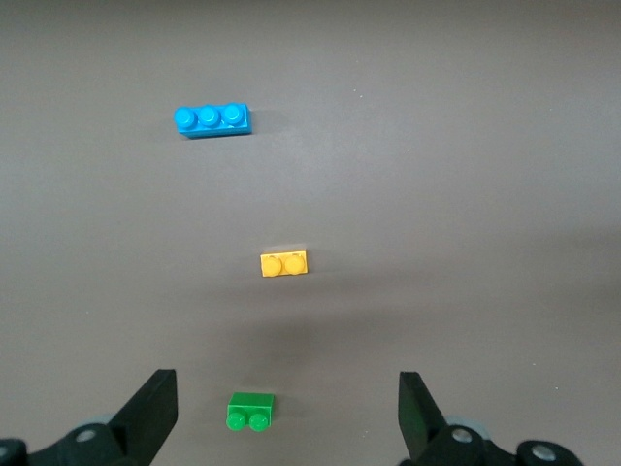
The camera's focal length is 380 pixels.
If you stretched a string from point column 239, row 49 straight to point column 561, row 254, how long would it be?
55.4 cm
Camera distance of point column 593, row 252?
55.5 cm
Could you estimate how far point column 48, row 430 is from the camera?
57.9 cm
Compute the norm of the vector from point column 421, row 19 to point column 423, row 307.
41.0 cm
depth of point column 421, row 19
51.9 cm
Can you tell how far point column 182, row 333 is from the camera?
56.4 cm
